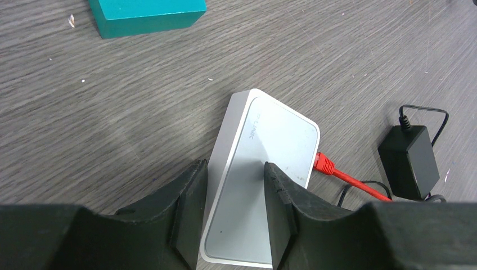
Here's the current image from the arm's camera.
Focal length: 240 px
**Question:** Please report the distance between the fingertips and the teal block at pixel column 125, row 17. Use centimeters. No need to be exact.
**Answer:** Approx. 10 centimeters.

